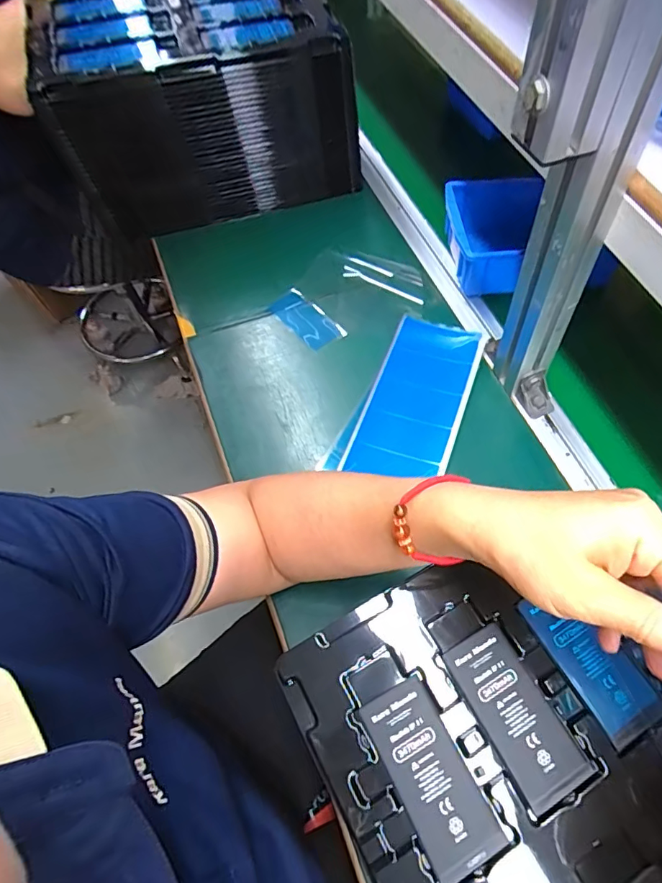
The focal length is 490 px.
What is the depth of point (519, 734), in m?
0.300
